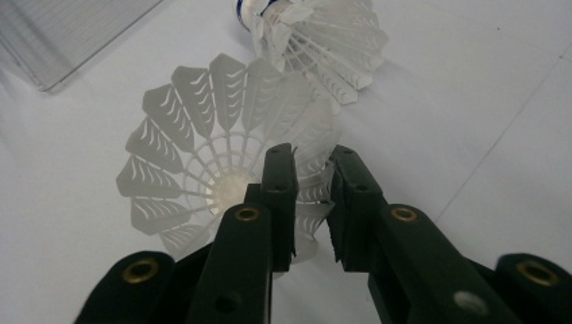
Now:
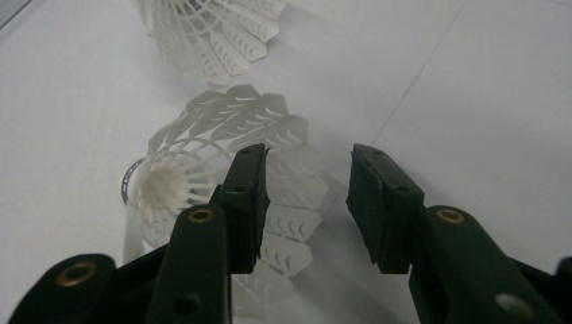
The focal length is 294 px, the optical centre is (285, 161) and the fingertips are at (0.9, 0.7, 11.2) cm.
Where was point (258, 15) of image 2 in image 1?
[353, 64]
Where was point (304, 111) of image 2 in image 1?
[390, 156]
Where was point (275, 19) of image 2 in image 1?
[371, 70]
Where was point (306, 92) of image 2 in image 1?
[394, 140]
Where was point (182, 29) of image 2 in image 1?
[281, 65]
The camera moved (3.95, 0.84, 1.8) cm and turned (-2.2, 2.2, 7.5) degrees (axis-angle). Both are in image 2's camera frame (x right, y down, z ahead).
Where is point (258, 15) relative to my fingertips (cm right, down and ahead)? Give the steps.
In image 1: (353, 64)
Lens distortion: small
Corrected for the turn = (353, 64) rotated by (2.2, -2.2, -7.5) degrees = (328, 45)
Shift in x = 328 - 258 = 70 px
Pixels from centre = 328 - 285 = 43 px
Depth = (focal length * move right - pixels from centre * move ahead) / shift = (294 * 3.95 - 43 * 1.8) / 70 = (1161.3 - 77.4) / 70 = 1083.9 / 70 = 15.5 cm
Right of the camera = (x - centre x) * depth / focal length = (258 - 285) * 15.5 / 294 = -1.4 cm
Down from the camera = (y - centre y) * depth / focal length = (15 - 161) * 15.5 / 294 = -7.7 cm
From the fingertips = (right, down, depth) - fingertips = (-1.4, -7.7, 15.5) - (0.9, 0.7, 11.2) = (-2.3, -8.4, 4.3) cm
Between the fingers? no
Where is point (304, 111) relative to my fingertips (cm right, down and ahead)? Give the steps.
In image 1: (390, 156)
Lens distortion: small
Corrected for the turn = (390, 156) rotated by (2.2, -2.2, -7.5) degrees = (375, 132)
Shift in x = 375 - 304 = 71 px
Pixels from centre = 375 - 285 = 90 px
Depth = (focal length * move right - pixels from centre * move ahead) / shift = (294 * 3.95 - 90 * 1.8) / 71 = (1161.3 - 162) / 71 = 999.3 / 71 = 14.1 cm
Right of the camera = (x - centre x) * depth / focal length = (304 - 285) * 14.1 / 294 = 0.9 cm
Down from the camera = (y - centre y) * depth / focal length = (111 - 161) * 14.1 / 294 = -2.4 cm
From the fingertips = (right, down, depth) - fingertips = (0.9, -2.4, 14.1) - (0.9, 0.7, 11.2) = (0.0, -3.1, 2.9) cm
Between the fingers? no
